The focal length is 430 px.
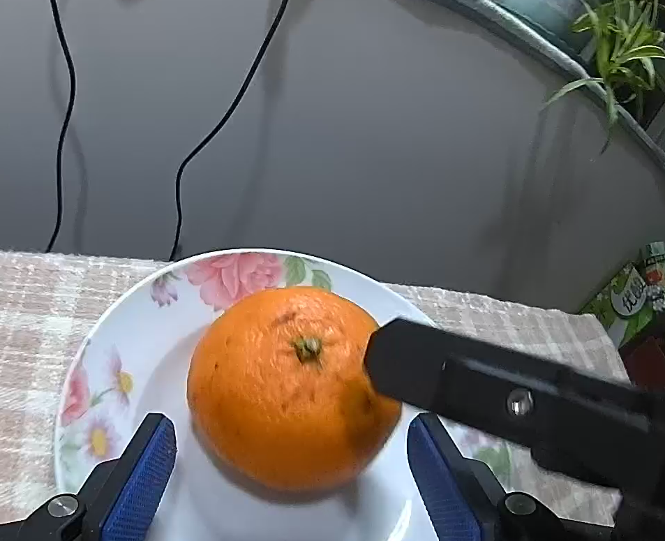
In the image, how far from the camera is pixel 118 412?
0.401ft

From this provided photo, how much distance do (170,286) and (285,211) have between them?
0.281 meters

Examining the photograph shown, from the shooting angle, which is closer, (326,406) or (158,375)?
(326,406)

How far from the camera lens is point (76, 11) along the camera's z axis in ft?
0.769

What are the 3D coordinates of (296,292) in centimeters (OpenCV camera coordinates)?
(-1.2, 0.7, 14.1)

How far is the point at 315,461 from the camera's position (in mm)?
116

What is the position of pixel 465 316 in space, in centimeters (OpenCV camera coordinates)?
(9.2, 3.0, 28.3)

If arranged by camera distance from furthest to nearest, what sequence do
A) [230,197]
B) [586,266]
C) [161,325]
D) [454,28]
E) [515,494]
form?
[586,266] → [230,197] → [454,28] → [161,325] → [515,494]

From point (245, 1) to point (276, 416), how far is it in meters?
0.295

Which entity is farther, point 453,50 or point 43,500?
point 453,50

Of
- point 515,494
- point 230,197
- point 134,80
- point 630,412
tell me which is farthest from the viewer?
point 230,197

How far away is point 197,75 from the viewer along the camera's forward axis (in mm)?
306

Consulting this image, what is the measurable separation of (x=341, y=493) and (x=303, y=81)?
0.307 meters

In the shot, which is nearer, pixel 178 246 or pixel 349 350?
pixel 349 350

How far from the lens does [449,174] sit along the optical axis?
1.455 ft

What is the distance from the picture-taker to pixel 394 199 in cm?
45.4

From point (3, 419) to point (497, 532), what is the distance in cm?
16.3

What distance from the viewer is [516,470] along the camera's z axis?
207 millimetres

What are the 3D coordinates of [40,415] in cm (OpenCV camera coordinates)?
(-11.0, 5.3, 12.7)

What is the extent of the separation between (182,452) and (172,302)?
5.7 centimetres

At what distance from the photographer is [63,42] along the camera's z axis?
0.742ft

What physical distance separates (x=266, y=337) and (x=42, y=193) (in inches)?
13.33

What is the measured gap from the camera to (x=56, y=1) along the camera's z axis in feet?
0.728
